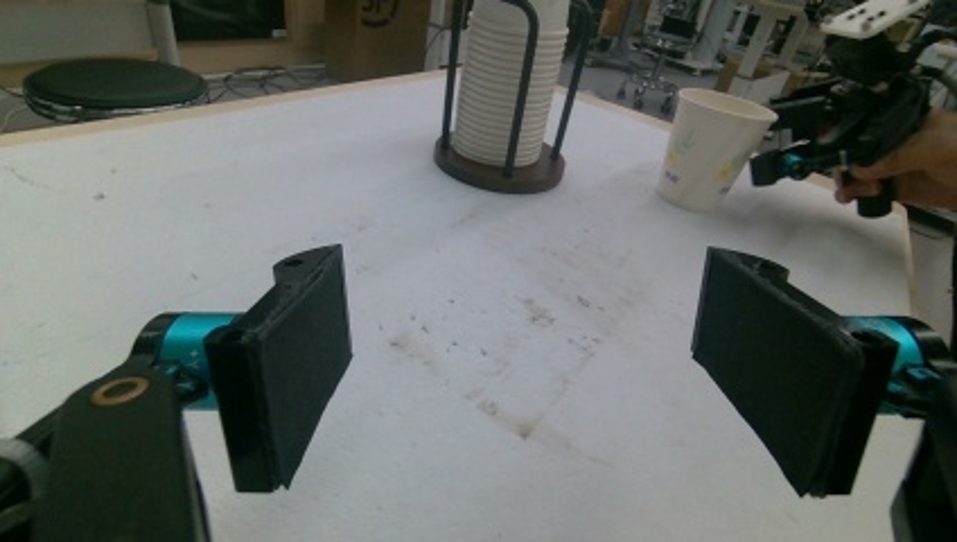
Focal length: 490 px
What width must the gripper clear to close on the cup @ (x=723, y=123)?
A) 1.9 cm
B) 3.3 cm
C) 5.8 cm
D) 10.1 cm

C

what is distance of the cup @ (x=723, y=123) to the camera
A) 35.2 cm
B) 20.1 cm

A

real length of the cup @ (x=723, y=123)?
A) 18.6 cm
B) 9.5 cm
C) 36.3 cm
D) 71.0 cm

B

